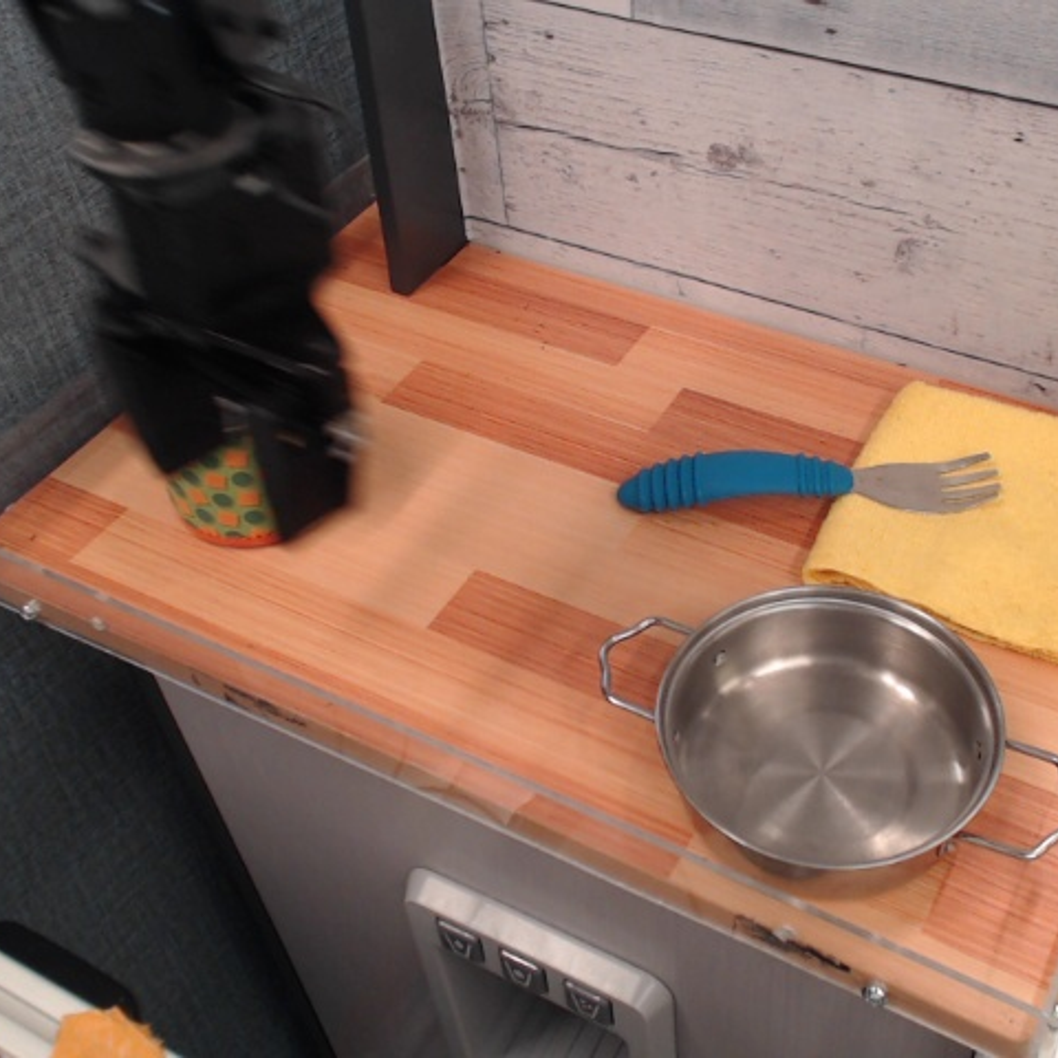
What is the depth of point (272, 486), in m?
0.355
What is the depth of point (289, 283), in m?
0.356
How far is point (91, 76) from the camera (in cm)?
30.5
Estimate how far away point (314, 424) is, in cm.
34.3
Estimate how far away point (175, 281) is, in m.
0.336
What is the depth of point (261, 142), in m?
0.332
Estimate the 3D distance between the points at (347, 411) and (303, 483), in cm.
3.6
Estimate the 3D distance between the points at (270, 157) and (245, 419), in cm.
6.6
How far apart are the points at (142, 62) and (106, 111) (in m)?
0.016
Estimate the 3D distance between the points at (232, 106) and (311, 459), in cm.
9.0
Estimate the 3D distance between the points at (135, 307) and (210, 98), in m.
0.079
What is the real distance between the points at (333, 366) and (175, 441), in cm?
9.4
